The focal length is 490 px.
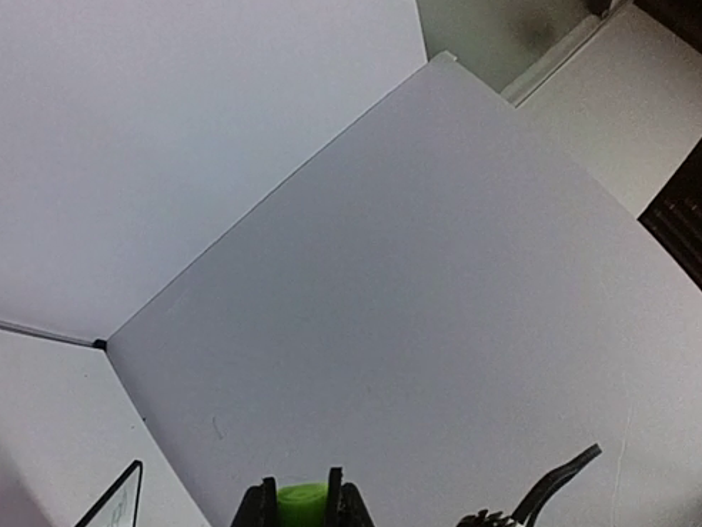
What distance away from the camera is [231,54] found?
2.144 ft

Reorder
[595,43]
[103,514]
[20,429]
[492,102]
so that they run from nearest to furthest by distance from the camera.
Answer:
[103,514], [20,429], [492,102], [595,43]

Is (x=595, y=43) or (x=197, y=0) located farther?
(x=595, y=43)

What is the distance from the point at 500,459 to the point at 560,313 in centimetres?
27.5

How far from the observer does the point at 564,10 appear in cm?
133.6

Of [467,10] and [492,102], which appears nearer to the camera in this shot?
[492,102]

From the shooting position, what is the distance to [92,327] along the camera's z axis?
89.8 centimetres

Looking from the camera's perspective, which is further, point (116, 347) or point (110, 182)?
point (116, 347)

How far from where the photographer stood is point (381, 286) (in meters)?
0.898

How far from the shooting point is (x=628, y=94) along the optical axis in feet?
4.599

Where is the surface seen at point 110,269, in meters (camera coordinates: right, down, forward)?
(-0.437, 0.012, 0.811)

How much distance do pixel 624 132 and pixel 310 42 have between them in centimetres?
115.4

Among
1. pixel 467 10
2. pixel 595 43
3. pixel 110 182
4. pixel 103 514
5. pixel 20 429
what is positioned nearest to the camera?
pixel 103 514

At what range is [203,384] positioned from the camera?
2.973ft

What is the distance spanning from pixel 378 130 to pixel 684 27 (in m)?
1.340

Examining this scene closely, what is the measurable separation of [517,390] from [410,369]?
194 millimetres

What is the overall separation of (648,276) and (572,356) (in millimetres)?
213

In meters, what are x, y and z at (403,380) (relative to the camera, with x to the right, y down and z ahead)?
(0.094, 0.206, 0.841)

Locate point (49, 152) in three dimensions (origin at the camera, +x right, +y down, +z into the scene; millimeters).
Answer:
(-399, -148, 547)

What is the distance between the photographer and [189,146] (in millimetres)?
736

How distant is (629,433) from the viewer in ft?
2.405

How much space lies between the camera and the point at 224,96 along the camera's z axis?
0.707 meters

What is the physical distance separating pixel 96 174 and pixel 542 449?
84.8 cm
